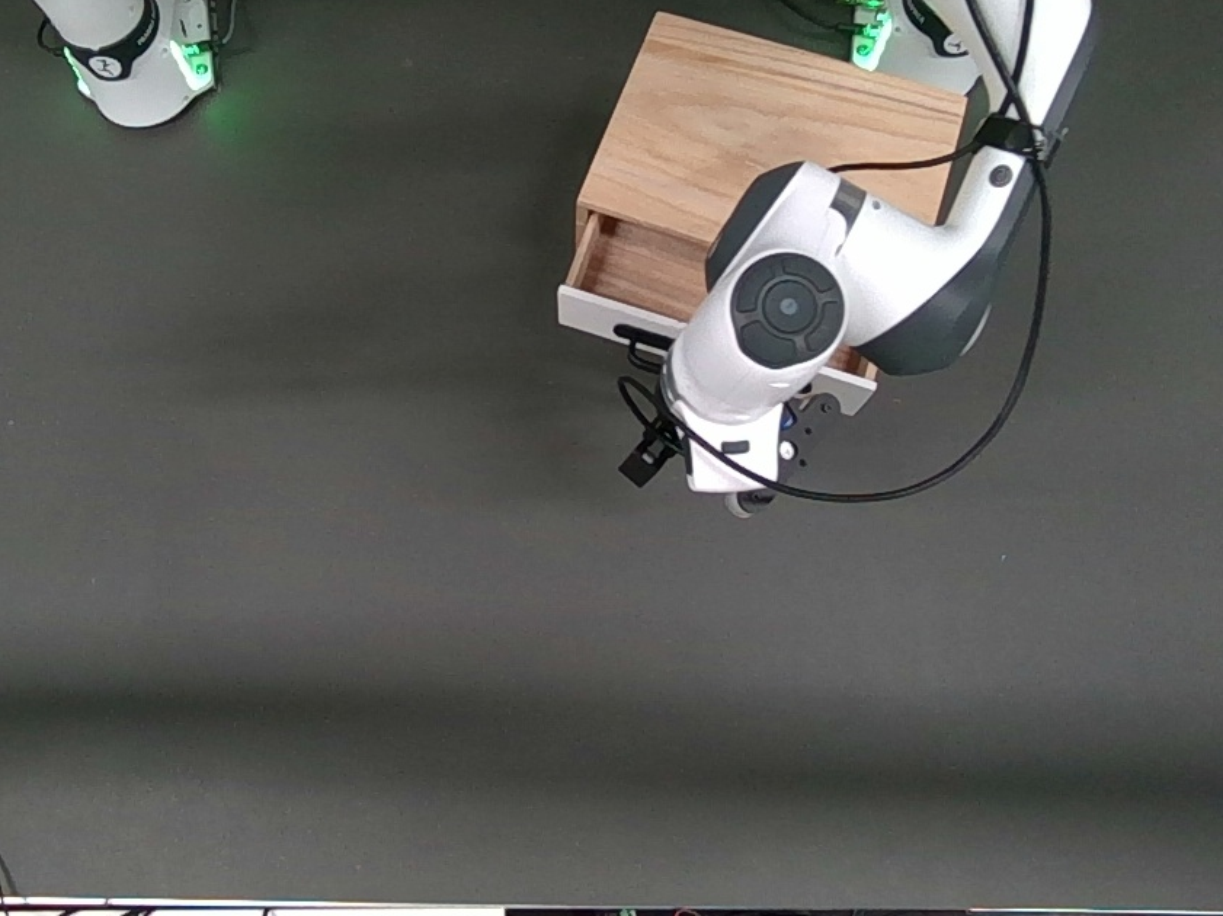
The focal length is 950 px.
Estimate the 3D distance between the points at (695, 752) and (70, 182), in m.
1.037
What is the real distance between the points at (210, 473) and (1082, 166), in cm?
113.0
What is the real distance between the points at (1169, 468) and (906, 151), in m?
0.473
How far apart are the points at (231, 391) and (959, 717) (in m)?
0.872
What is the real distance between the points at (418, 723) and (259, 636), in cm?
19.7
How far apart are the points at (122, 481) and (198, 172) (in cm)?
41.9
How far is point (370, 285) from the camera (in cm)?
117.2
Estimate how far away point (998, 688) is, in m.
0.977
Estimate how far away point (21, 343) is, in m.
1.166
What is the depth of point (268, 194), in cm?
122.5
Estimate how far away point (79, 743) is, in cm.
99.3
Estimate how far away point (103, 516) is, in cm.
107.6
